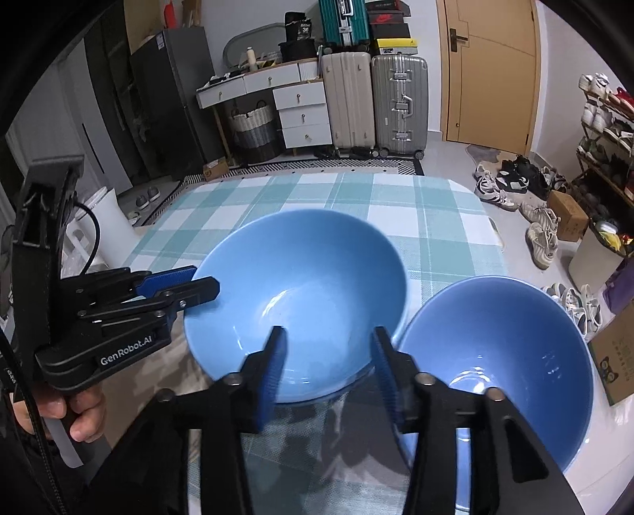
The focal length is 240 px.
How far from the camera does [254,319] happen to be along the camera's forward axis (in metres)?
0.235

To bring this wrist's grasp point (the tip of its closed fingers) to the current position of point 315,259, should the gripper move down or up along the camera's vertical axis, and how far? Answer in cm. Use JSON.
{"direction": "up", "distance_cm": 5.1}

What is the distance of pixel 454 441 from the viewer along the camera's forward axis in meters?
0.047

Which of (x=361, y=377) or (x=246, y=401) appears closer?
(x=246, y=401)

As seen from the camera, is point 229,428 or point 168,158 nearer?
point 229,428

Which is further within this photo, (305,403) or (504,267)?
(504,267)

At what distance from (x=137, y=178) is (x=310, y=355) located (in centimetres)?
350.5

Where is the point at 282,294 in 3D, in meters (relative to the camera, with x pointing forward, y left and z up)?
(0.259, 0.050, -0.023)

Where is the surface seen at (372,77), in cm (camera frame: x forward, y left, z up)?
(125.9, -30.3, 135.8)

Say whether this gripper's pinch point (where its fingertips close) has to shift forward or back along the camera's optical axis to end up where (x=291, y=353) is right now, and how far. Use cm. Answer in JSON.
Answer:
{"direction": "forward", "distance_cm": 8.8}

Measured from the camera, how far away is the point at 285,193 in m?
0.483

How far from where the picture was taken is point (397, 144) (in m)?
1.590

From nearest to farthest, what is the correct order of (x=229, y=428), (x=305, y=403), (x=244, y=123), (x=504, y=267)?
1. (x=229, y=428)
2. (x=305, y=403)
3. (x=504, y=267)
4. (x=244, y=123)

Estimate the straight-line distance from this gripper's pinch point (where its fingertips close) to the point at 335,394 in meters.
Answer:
0.036

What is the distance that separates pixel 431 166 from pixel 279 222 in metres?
1.702

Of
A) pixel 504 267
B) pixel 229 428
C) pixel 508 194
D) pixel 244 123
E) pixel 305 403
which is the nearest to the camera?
pixel 229 428

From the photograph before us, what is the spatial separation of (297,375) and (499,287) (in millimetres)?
196

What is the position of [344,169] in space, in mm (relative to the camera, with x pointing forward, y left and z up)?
(1605, -109, 728)

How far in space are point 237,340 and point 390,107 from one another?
1.771m

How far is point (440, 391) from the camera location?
0.069 meters

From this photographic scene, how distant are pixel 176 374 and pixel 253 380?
0.250m

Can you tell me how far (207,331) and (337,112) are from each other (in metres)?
1.798

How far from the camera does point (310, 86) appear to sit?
1.350 m

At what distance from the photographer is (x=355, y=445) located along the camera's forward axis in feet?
0.606

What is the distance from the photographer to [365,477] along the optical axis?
0.162 m

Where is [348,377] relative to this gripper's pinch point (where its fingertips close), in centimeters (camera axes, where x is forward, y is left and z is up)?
(0.4, -1.1, -2.5)

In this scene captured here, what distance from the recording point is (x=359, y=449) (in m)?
0.182
